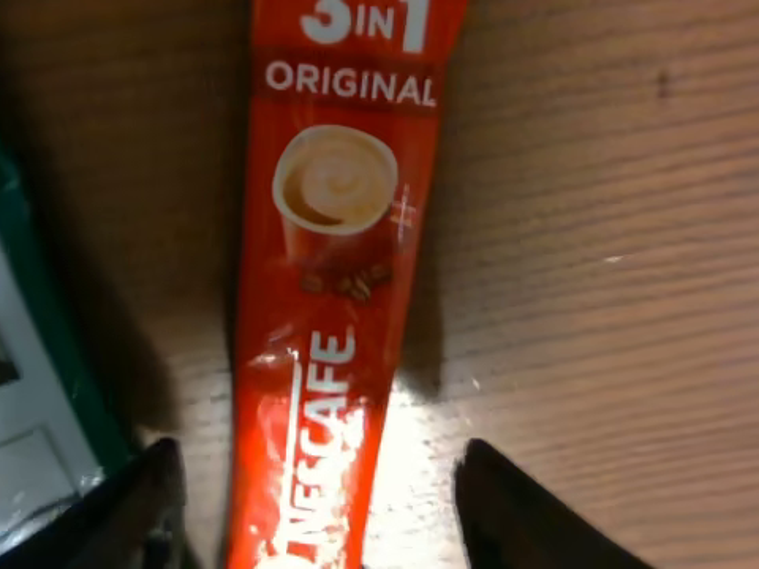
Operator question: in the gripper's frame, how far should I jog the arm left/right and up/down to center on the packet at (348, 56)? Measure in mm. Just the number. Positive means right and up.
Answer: [+5, +69]
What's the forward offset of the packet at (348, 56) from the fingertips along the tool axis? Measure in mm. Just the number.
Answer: 7
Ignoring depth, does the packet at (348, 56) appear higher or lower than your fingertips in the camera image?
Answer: higher
